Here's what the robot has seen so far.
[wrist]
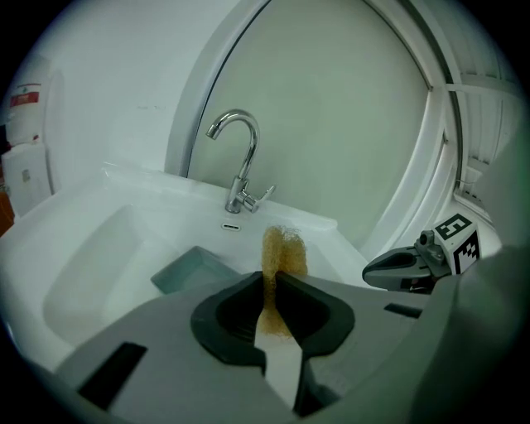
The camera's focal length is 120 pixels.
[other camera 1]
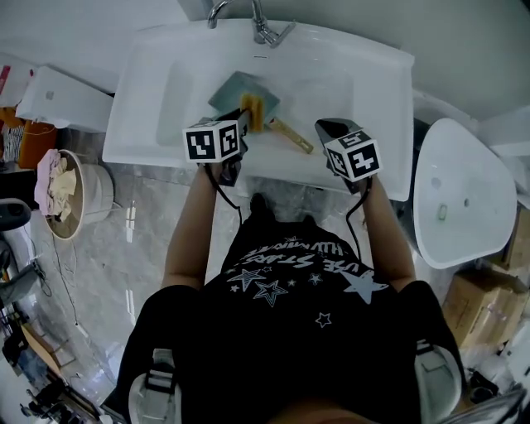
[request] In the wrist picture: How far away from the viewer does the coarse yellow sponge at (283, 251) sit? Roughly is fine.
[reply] 0.11 metres
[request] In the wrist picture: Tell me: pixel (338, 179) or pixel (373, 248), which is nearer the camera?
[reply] pixel (338, 179)
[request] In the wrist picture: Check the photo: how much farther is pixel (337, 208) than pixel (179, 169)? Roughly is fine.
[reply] 0.34 metres
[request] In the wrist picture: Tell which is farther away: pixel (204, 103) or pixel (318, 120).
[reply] pixel (318, 120)
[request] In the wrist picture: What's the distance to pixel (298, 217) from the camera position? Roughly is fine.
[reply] 0.50 metres
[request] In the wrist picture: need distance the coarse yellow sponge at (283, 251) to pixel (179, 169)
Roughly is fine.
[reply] 0.52 metres
